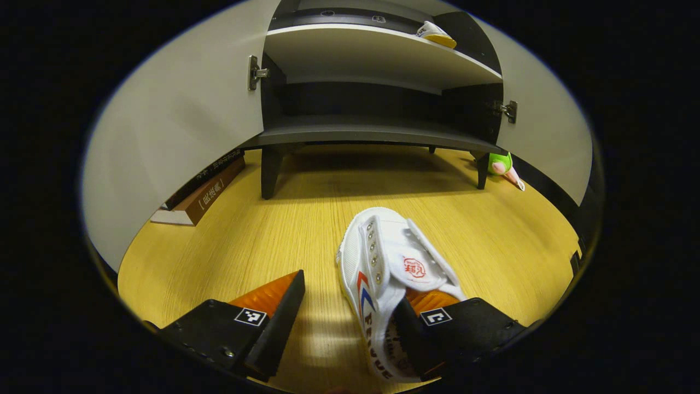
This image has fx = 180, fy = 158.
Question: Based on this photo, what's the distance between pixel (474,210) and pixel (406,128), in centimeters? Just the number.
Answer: 20.7

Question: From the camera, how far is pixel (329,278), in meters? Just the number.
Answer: 0.169

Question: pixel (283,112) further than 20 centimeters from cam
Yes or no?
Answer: Yes

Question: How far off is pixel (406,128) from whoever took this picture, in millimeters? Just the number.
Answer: 256

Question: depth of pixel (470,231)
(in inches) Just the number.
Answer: 8.6

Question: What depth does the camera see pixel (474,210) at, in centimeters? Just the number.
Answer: 26.0

